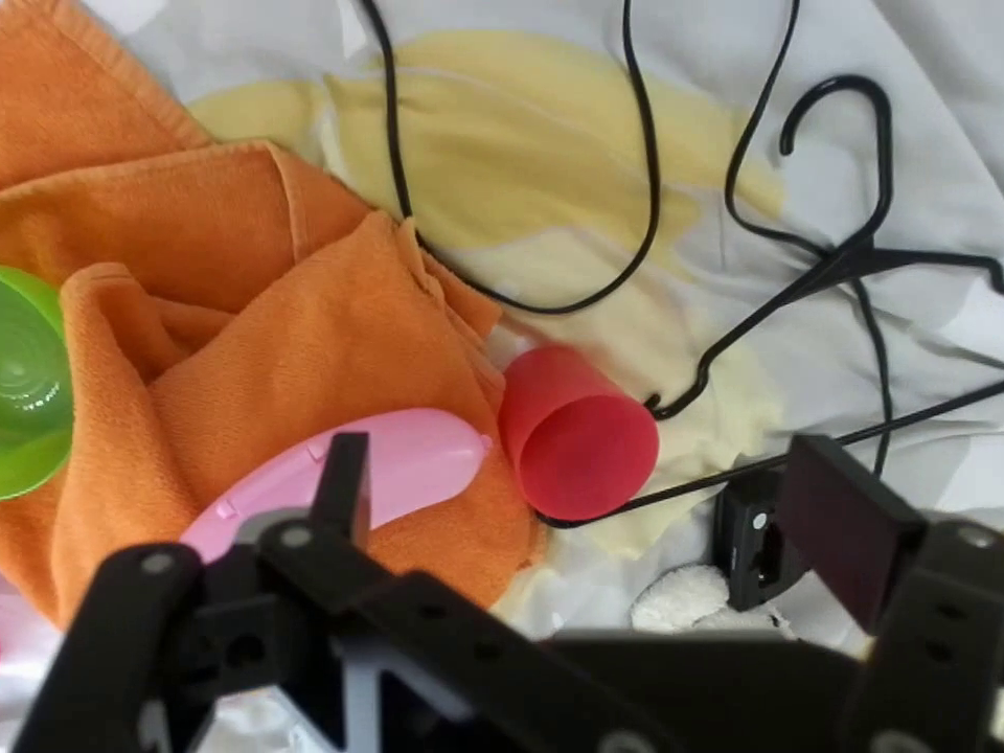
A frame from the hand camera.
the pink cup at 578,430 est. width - 0.086 m
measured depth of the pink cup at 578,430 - 0.394 m
